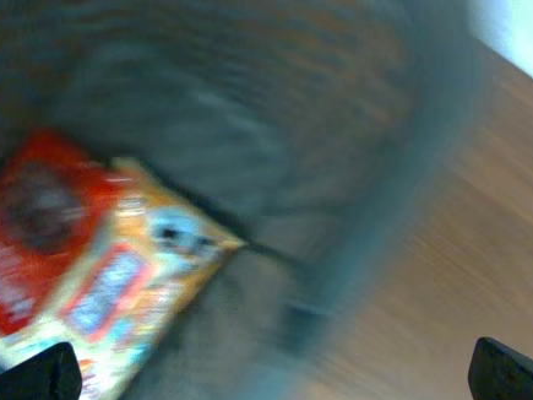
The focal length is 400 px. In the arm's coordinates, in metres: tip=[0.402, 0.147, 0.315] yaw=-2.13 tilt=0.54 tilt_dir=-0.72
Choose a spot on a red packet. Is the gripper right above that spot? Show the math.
Red packet: at (26, 233)
Where the gripper would land: (246, 276)
Error right in the picture ≈ -0.191 m
Error up in the picture ≈ 0.040 m
Picture right, in the arm's axes = (cos(yaw), sin(yaw)) = (cos(-2.13), sin(-2.13)) = (-0.531, -0.848)
Picture up, in the arm's axes = (-sin(yaw), cos(yaw)) = (0.848, -0.531)
Move = error right × picture right + error up × picture up = -0.191 × (-0.531, -0.848) + 0.040 × (0.848, -0.531) = (0.135, 0.141) m
Target = tip + move = (0.402, 0.147) + (0.135, 0.141) = (0.537, 0.288) m
Length of the move = √(0.135² + 0.141²) = 0.195 m
Lined up (within 0.02 m)? 0.195 ≥ 0.02, so no
